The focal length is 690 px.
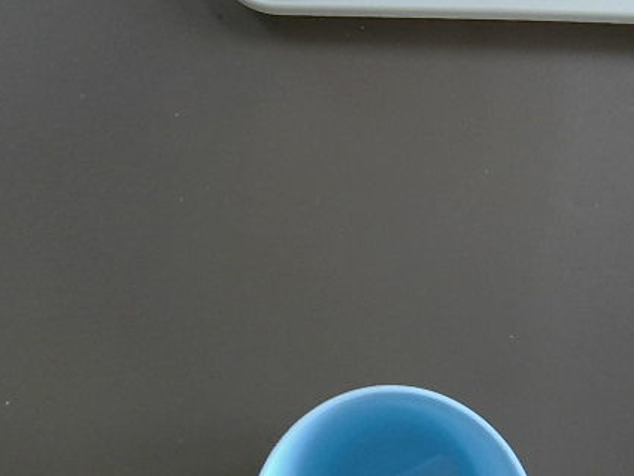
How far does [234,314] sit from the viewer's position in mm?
285

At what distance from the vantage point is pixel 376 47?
30.7 centimetres

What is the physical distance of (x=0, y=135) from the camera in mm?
321

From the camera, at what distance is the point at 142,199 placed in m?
0.304

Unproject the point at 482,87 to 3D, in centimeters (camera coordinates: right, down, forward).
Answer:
(7.2, -6.5, 29.6)

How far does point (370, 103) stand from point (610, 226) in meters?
0.113

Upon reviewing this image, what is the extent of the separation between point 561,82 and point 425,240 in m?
0.091

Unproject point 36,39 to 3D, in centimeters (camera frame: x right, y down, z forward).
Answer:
(-12.9, -9.2, 33.2)

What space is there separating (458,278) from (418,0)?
0.417 feet

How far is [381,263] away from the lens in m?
0.282

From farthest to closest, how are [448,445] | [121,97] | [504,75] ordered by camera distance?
[121,97], [504,75], [448,445]

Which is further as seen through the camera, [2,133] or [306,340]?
[2,133]

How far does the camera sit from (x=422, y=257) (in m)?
0.280

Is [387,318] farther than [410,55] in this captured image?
No

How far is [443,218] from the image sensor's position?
283 millimetres

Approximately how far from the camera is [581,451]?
25.3 centimetres

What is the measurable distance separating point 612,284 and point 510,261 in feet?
0.134

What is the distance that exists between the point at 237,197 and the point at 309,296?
53mm

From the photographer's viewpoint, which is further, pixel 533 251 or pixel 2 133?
pixel 2 133

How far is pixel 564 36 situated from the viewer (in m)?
0.297

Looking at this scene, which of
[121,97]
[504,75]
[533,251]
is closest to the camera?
[533,251]

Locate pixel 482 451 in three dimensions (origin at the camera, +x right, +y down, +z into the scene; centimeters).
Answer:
(4.8, 6.2, 19.5)

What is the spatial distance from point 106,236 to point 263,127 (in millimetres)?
82
